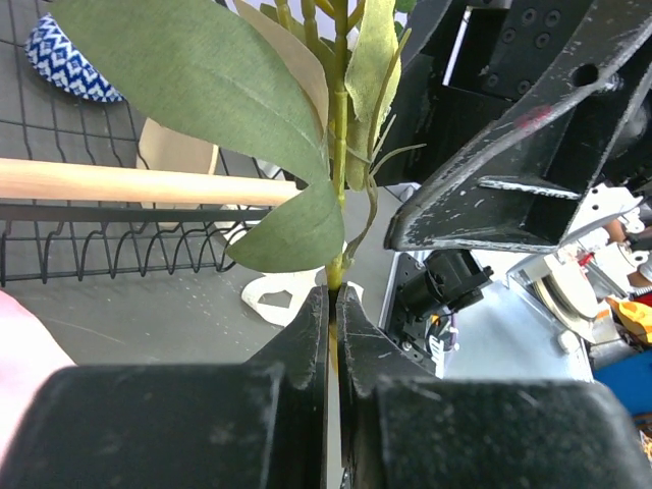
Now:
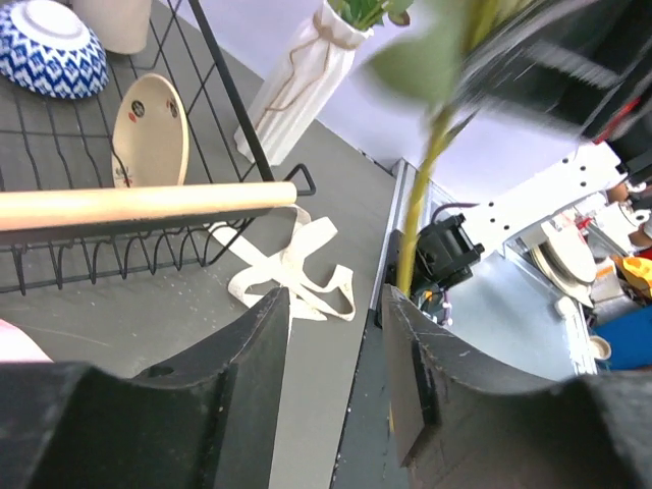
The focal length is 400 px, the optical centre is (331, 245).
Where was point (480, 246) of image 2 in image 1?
[489, 268]
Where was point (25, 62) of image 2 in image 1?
[64, 64]
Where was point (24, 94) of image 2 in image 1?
[59, 95]
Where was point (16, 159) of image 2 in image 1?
[47, 154]
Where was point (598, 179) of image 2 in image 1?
[608, 207]
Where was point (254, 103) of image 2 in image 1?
hidden
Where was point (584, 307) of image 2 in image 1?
[586, 343]
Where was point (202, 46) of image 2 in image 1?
hidden
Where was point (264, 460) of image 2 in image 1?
on the gripper
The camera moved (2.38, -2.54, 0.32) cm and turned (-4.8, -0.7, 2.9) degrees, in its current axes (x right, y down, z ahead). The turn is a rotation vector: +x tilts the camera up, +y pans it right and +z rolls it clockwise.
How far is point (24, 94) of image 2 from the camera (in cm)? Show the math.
Match in image 1: (59, 95)
Lens distortion: small
Corrected for the turn = (59, 95) rotated by (4.8, 0.7, -2.9) degrees = (49, 71)
Disparity in x = 49 - 24 = 25 px
Pixels from centre = 49 - 331 = -282 px
Depth = (focal length * move right - pixels from centre * move ahead) / disparity = (400 * 2.38 - (-282) * 0.32) / 25 = (952 - (-90.24)) / 25 = 1042.24 / 25 = 41.7 cm
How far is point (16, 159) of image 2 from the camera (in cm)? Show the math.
Match in image 1: (47, 154)
Lens distortion: small
Corrected for the turn = (47, 154) rotated by (4.8, 0.7, -2.9) degrees = (43, 134)
Disparity in x = 43 - 16 = 27 px
Pixels from centre = 43 - 331 = -288 px
Depth = (focal length * move right - pixels from centre * move ahead) / disparity = (400 * 2.38 - (-288) * 0.32) / 27 = (952 - (-92.16)) / 27 = 1044.16 / 27 = 38.7 cm
